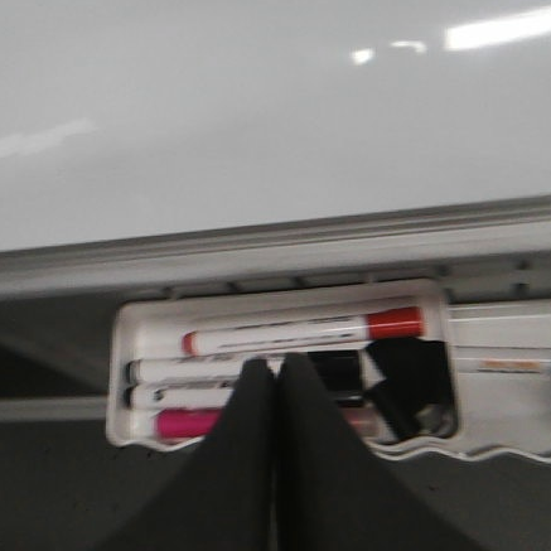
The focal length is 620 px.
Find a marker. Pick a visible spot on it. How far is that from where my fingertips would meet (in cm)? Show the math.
Where the fingertips would meet: at (285, 403), depth ≈ 11.7 cm
Marker: at (396, 323), depth ≈ 34.9 cm
Forward = object depth - fingertip depth = 34.9 - 11.7 = 23.2 cm
Right of the fingertips ≈ 6.4 cm
Down from the fingertips ≈ 1.8 cm
Straight-line distance = √(forward² + right² + down²) = √(23.2² + 6.4² + 1.8²) = 24.1 cm
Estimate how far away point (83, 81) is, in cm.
20.4
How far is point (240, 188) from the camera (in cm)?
20.8
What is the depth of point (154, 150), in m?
0.21
